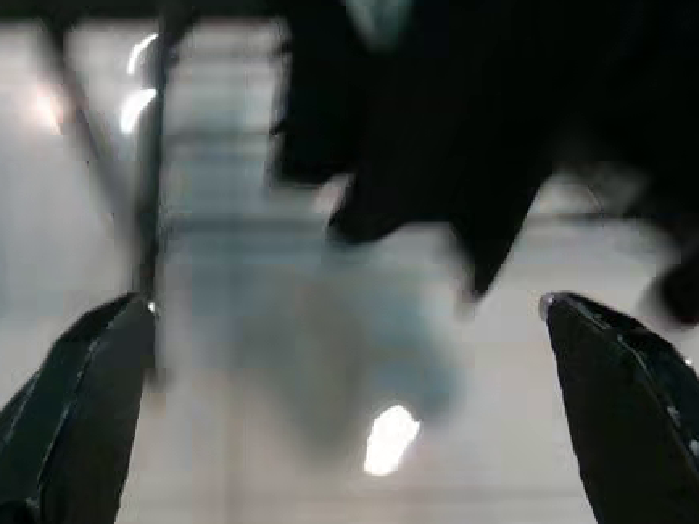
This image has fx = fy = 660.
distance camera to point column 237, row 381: 30.1 inches.
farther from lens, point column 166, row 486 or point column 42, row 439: Point column 166, row 486.
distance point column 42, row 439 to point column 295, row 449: 27.7 inches.
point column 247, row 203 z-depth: 32.8 inches.
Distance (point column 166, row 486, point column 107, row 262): 10.8 inches.
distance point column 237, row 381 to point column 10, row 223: 13.8 inches.
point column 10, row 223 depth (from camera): 31.2 inches.
